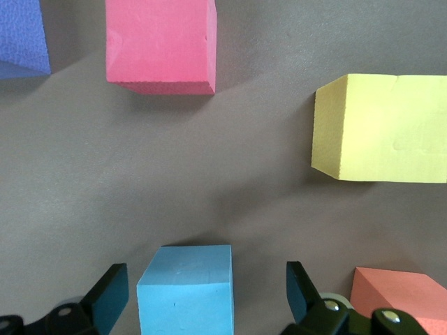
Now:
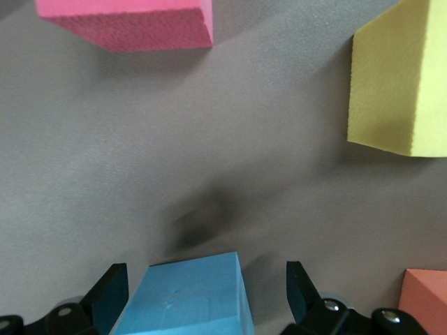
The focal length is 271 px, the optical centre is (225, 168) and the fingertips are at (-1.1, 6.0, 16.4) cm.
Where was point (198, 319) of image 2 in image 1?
[201, 281]
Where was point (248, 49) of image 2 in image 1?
[240, 97]
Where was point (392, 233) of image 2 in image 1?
[344, 238]
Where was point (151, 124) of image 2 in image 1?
[166, 147]
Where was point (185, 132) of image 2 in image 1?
[191, 154]
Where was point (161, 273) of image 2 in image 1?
[171, 252]
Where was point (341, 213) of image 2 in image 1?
[306, 221]
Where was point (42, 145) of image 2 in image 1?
[83, 158]
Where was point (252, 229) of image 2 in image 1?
[239, 229]
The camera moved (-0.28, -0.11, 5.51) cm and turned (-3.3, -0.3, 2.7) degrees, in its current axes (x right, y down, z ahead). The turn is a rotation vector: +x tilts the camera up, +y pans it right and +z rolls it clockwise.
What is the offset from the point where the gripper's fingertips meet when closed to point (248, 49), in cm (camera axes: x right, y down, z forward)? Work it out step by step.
Same point in image 1: (240, 97)
Lens distortion: small
Without the rotation = (240, 97) rotated by (3.3, 0.3, -2.7) degrees = (238, 79)
Shift in y = 79 - 49 = 30 px
Pixels from centre = 79 - 168 = -89 px
Depth = (focal length · move down - pixels from centre · move ahead) / shift = (271 · (-0.11) - (-89) · 5.51) / 30 = (-29.81 - (-490.39)) / 30 = 460.58 / 30 = 15.4 cm
Right of the camera = (x - centre x) · depth / focal length = (248 - 225) · 15.4 / 271 = 1.3 cm
Down from the camera = (y - centre y) · depth / focal length = (49 - 168) · 15.4 / 271 = -6.8 cm
Offset = (right, down, depth) - fingertips = (1.3, -6.8, 15.4) - (-1.1, 6.0, 16.4) = (2.4, -12.8, -1.0) cm
Would closing now pinch that exact spot? no
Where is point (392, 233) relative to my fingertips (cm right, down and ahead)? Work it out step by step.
Same point in image 1: (344, 238)
Lens distortion: small
Without the rotation = (344, 238) rotated by (3.3, 0.3, -2.7) degrees = (347, 216)
Shift in x = 347 - 392 = -45 px
Pixels from centre = 347 - 225 = 122 px
Depth = (focal length · move right - pixels from centre · move ahead) / shift = (271 · (-0.28) - 122 · 5.51) / (-45) = (-75.88 - 672.22) / (-45) = -748.1 / (-45) = 16.6 cm
Right of the camera = (x - centre x) · depth / focal length = (392 - 225) · 16.6 / 271 = 10.2 cm
Down from the camera = (y - centre y) · depth / focal length = (233 - 168) · 16.6 / 271 = 4.0 cm
Offset = (right, down, depth) - fingertips = (10.2, 4.0, 16.6) - (-1.1, 6.0, 16.4) = (11.3, -2.0, 0.2) cm
Would closing now pinch that exact spot? no
